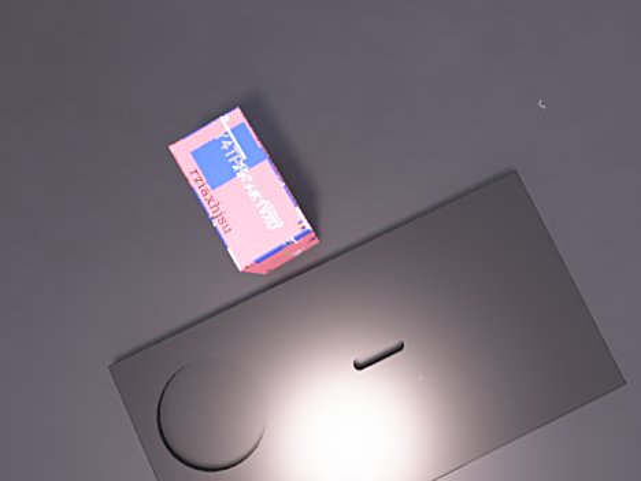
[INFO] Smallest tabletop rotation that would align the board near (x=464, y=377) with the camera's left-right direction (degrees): 25°
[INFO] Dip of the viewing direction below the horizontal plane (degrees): 85°
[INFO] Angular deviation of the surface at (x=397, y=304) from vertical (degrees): 90°
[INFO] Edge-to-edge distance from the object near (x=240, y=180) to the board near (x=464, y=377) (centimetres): 0.7 cm
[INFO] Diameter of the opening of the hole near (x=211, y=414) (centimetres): 5.0 cm
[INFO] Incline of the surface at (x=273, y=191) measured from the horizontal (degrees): 0°
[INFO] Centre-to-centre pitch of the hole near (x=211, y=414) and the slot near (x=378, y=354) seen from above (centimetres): 8.0 cm
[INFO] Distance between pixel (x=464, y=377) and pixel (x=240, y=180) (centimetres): 13.7 cm
